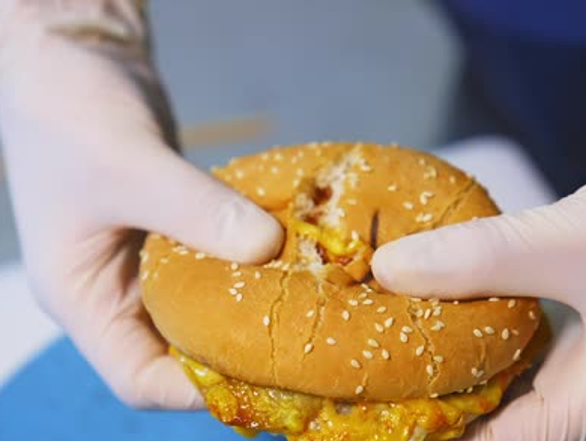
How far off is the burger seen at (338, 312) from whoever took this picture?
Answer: Roughly 34.8cm.
